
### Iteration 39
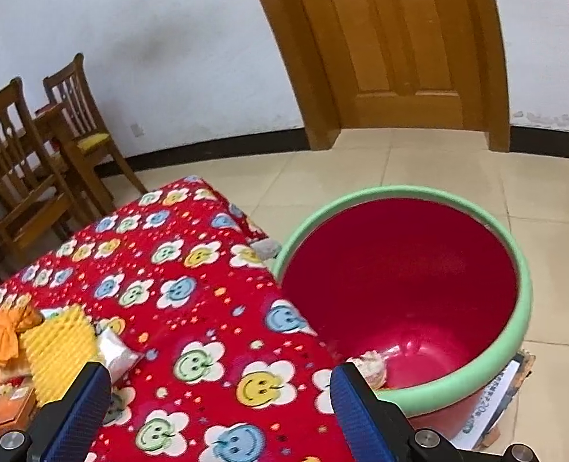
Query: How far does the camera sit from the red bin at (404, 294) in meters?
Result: 0.44 m
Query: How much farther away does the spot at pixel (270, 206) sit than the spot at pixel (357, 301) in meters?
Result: 1.03 m

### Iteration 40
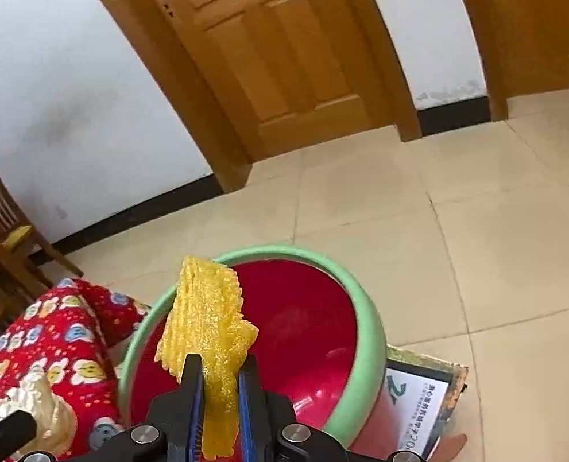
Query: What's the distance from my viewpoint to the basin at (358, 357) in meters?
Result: 0.20 m

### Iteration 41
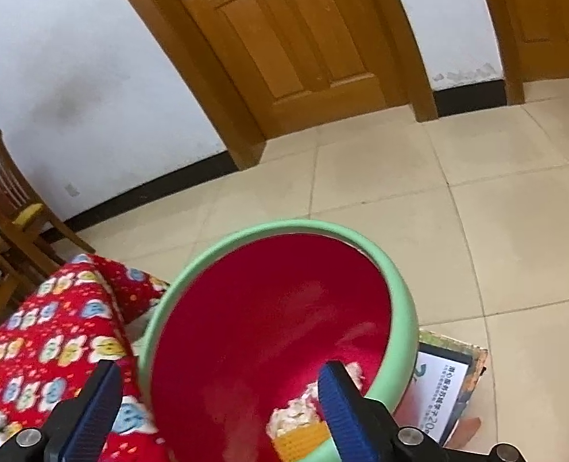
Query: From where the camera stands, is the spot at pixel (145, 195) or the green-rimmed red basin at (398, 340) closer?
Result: The green-rimmed red basin at (398, 340)
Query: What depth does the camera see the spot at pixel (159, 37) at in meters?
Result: 1.30 m
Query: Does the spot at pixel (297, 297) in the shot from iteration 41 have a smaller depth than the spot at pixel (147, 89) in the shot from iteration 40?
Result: Yes
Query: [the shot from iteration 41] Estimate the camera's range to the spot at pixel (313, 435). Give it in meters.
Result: 0.37 m

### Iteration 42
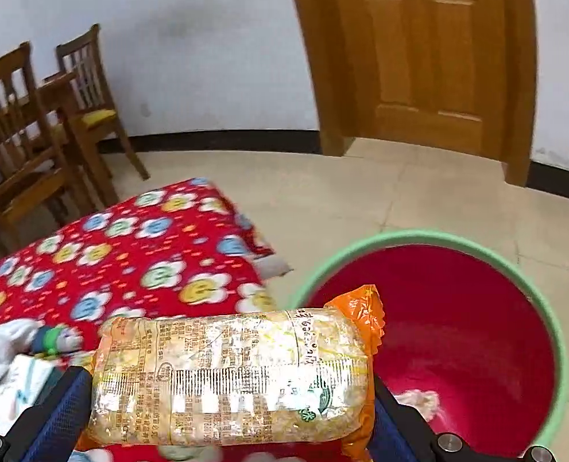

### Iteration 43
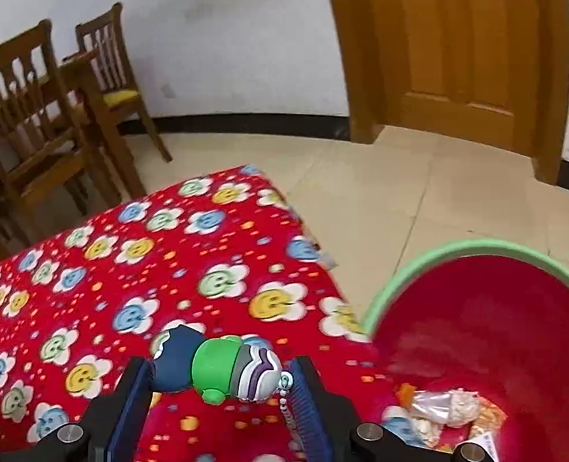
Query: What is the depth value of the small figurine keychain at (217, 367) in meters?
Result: 0.11 m
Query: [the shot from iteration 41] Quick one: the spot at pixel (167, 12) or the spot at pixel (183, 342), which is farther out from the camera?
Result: The spot at pixel (167, 12)
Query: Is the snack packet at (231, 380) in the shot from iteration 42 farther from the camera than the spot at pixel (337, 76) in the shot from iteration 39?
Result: No
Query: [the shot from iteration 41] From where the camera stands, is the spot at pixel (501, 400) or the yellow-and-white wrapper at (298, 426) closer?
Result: The yellow-and-white wrapper at (298, 426)
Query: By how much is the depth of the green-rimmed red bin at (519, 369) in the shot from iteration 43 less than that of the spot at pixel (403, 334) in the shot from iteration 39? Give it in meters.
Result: 0.16 m
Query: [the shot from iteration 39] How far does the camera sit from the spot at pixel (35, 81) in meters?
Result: 2.04 m
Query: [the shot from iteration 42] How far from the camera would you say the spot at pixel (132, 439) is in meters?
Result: 0.08 m
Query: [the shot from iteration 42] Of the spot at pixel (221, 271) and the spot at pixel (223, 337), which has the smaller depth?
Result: The spot at pixel (223, 337)
